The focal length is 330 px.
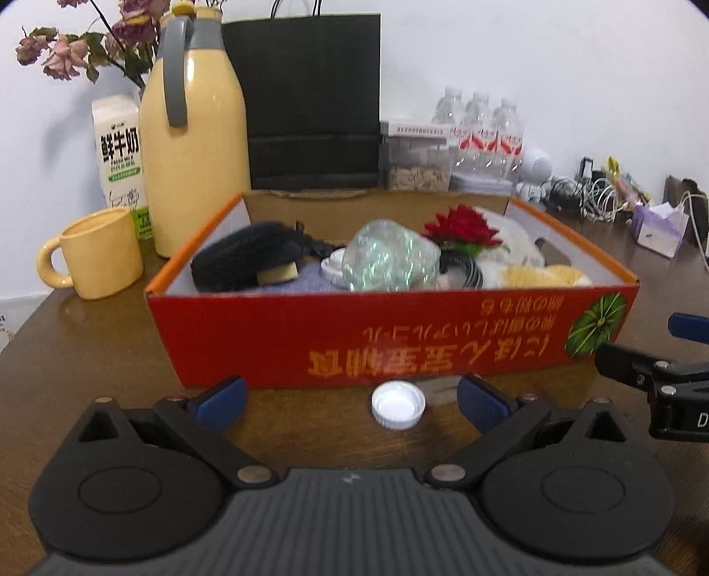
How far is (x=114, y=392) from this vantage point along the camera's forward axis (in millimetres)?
179

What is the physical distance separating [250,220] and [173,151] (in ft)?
0.400

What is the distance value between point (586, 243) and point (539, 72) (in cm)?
56.9

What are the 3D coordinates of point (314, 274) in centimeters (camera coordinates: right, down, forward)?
(-3.3, -1.9, 28.6)

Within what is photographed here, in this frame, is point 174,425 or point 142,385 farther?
point 142,385

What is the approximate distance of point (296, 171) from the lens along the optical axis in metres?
0.472

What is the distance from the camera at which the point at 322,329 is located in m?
0.168

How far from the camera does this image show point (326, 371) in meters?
0.186

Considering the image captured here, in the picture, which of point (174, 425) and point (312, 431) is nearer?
point (174, 425)

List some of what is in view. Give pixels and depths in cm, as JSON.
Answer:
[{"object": "white plastic bottle cap", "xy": [398, 404], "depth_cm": 17.5}]

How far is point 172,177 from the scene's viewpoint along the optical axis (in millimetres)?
309

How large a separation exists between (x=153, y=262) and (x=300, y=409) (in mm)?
300

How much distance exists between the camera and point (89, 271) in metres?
0.266

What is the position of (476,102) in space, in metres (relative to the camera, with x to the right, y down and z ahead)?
(0.241, -0.378, 0.532)

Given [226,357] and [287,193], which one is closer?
[226,357]

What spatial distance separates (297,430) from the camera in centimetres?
17.0

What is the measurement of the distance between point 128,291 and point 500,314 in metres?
0.346

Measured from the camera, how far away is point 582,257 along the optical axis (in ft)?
0.794
